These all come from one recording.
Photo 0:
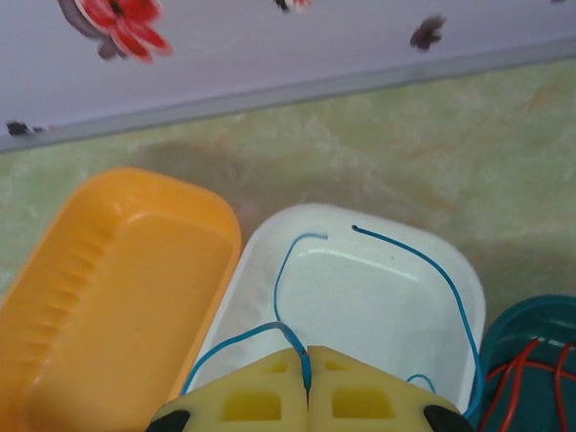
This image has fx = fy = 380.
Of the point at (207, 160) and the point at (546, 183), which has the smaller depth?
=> the point at (546, 183)
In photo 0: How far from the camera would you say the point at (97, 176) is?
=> 0.322 m
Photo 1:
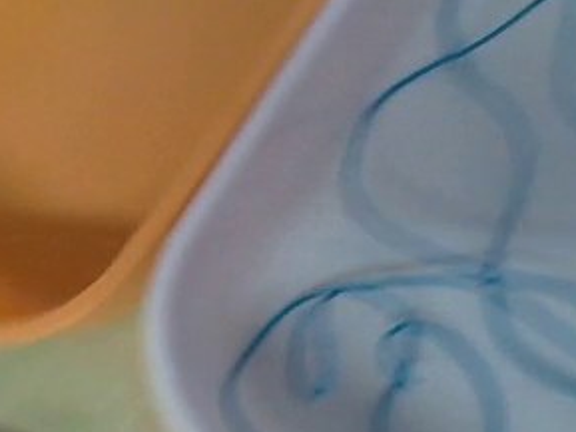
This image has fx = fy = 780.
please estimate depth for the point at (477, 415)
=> 0.250 m
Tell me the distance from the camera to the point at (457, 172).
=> 0.271 m
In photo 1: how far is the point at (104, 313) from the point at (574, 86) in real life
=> 0.172 m
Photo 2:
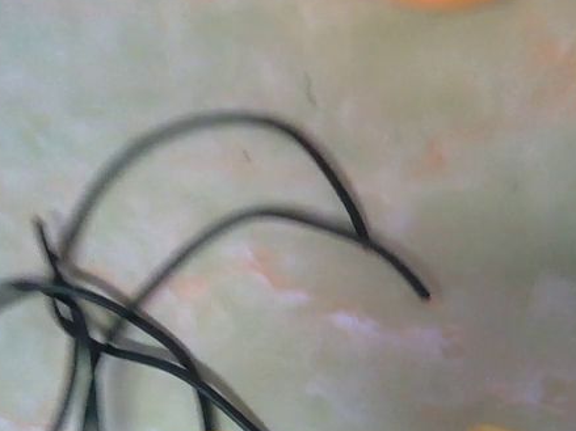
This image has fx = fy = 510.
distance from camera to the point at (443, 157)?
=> 0.160 m
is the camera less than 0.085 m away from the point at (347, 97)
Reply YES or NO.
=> NO
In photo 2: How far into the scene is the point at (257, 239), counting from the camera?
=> 0.174 m
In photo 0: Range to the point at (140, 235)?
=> 0.364 m
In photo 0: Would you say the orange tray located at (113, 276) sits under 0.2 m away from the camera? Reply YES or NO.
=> NO
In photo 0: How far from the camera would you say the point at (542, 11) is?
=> 0.360 m
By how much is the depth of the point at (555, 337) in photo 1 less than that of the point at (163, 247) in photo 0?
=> 0.100 m
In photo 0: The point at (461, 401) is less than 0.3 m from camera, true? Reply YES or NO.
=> YES
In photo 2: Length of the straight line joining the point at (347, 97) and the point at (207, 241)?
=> 0.069 m
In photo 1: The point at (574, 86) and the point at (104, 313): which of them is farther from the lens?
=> the point at (574, 86)
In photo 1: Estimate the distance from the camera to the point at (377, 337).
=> 0.258 m
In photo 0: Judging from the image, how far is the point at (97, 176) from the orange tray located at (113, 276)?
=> 0.094 m
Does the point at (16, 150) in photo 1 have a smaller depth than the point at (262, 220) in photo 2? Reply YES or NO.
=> NO
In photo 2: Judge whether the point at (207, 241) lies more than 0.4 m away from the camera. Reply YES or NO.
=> NO
